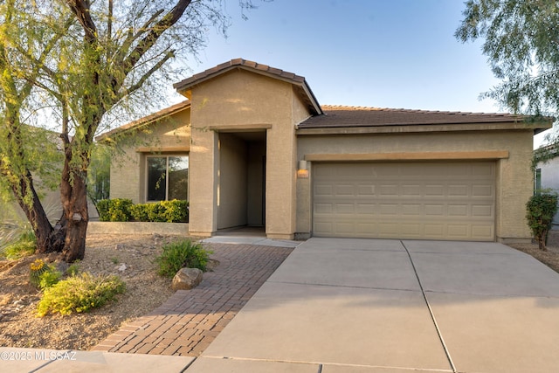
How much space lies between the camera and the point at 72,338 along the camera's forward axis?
11.9 ft

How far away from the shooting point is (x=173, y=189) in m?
12.1

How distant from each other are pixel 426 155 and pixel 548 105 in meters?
2.81

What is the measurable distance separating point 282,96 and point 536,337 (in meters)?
7.88

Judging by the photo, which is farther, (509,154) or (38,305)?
(509,154)

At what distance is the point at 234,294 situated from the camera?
16.2 ft

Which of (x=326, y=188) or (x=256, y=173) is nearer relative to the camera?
(x=326, y=188)

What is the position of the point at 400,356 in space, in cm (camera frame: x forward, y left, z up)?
(319, -111, -156)

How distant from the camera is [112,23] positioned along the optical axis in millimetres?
5891

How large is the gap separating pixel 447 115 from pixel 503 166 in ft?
7.54

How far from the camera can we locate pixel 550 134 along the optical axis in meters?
8.44

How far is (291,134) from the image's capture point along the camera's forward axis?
9727 millimetres

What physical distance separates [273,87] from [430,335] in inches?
306

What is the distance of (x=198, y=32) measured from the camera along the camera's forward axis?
729 centimetres

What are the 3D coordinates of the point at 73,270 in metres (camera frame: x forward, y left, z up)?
(5.34, 3.15, -1.29)

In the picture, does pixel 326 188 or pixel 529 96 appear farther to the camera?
pixel 326 188

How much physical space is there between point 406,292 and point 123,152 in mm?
5320

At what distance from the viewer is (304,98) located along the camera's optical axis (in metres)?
10.9

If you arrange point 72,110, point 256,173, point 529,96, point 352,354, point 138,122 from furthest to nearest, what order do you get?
point 256,173, point 529,96, point 138,122, point 72,110, point 352,354

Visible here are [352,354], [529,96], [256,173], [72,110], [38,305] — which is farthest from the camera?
[256,173]

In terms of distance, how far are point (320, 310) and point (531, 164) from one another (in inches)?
310

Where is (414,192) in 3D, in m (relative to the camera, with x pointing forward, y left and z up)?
(9.84, -3.81, -0.17)

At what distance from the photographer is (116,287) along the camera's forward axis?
15.6 feet
